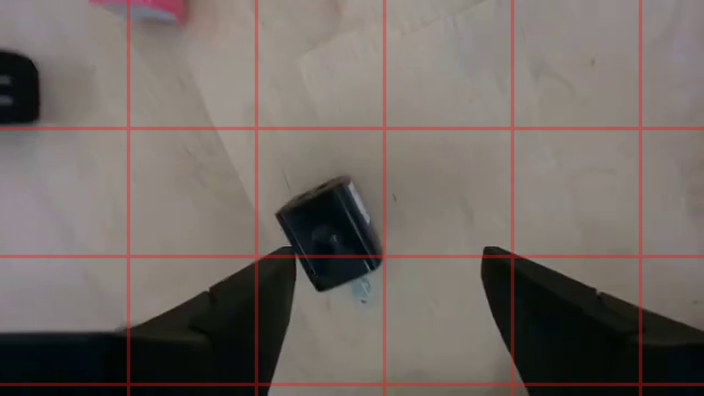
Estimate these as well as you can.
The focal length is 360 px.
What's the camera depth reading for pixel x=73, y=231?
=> 18.5 centimetres.
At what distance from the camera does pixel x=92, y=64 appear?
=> 16.6 centimetres.
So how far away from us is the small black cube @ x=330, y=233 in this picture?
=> 14.6 centimetres.
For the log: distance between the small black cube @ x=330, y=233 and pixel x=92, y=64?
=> 13.9 centimetres.
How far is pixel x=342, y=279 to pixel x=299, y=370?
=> 7.6 centimetres.
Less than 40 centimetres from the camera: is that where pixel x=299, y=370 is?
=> Yes.
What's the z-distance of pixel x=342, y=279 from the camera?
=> 15.1 centimetres.
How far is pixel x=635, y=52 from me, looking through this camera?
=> 15.0 centimetres.
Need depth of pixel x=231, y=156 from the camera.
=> 17.1 centimetres.
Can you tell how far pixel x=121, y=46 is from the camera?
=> 16.4 centimetres.
